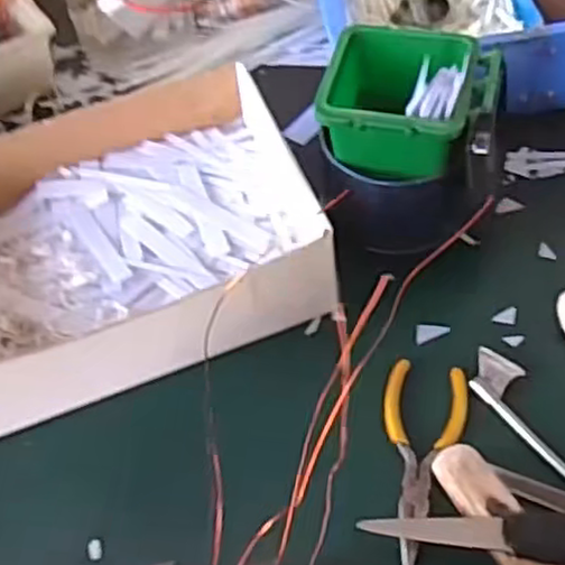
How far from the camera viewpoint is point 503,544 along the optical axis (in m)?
0.40

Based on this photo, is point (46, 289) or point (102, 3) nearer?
point (46, 289)

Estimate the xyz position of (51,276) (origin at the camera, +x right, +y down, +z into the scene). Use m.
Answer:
(-0.145, -0.004, 0.508)

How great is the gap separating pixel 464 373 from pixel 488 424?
0.03 m

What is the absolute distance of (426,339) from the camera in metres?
0.50

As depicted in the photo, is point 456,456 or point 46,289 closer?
point 456,456

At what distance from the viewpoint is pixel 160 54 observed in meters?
0.68

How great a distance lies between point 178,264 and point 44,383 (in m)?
0.11

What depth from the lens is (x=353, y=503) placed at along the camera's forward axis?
423mm

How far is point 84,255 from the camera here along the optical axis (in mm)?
518

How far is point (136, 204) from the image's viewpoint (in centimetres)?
53.6

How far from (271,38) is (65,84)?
0.18 metres

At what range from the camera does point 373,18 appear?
0.60 metres

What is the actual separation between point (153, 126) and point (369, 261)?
187 millimetres

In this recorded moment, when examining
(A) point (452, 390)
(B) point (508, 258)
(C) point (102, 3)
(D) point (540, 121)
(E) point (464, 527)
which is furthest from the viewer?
(C) point (102, 3)

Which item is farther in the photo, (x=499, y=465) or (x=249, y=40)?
(x=249, y=40)

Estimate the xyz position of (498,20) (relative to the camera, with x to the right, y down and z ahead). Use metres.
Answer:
(0.159, -0.192, 0.580)

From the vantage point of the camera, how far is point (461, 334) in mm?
499

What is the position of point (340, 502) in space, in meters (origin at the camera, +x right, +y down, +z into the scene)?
(0.031, 0.118, 0.422)

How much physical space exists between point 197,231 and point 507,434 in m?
0.23

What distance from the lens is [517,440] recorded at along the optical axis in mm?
452

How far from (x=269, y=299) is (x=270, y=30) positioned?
0.31 metres

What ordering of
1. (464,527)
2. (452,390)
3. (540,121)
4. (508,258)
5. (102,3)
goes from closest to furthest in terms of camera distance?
1. (464,527)
2. (452,390)
3. (508,258)
4. (540,121)
5. (102,3)
